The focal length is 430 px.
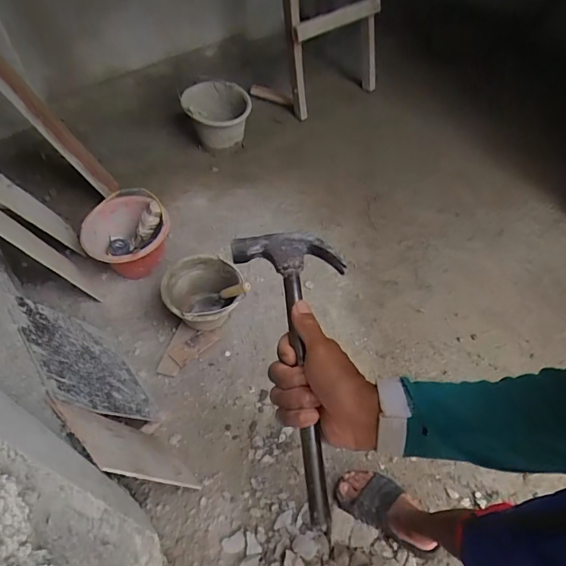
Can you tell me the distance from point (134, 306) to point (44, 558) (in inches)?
50.53

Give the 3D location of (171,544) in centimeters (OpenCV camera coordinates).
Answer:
(-29.2, 68.7, 114.3)

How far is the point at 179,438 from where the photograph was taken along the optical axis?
4.304 feet

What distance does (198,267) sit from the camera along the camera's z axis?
5.249 feet

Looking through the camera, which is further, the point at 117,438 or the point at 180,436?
the point at 180,436

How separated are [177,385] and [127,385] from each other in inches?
6.43

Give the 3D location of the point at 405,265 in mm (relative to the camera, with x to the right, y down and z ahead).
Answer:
(527, -73, 1872)

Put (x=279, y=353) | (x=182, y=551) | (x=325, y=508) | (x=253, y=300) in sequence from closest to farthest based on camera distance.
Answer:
(x=325, y=508)
(x=279, y=353)
(x=182, y=551)
(x=253, y=300)

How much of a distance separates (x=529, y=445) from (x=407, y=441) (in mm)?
101

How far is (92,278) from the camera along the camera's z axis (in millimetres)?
1718

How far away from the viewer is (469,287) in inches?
71.39

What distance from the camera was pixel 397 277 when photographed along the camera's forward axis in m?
1.808

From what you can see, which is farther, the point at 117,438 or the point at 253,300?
the point at 253,300

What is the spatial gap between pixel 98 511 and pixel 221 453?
0.646 meters

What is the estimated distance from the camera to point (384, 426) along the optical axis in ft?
1.260

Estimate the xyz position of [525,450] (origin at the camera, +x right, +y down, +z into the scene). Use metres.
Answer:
(0.207, 0.143, 0.371)

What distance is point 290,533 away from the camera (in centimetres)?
116.3

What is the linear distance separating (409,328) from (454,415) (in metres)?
1.272

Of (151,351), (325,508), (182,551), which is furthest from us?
(151,351)

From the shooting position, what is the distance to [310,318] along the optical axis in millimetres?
452

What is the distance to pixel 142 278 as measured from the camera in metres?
1.690

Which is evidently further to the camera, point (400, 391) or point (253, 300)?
point (253, 300)

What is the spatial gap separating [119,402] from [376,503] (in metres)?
0.760
